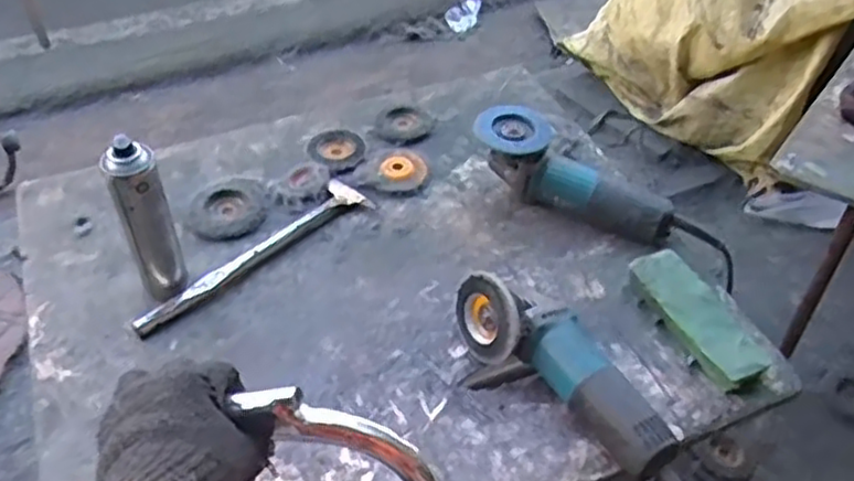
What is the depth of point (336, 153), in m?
1.054
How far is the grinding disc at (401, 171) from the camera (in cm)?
102.9
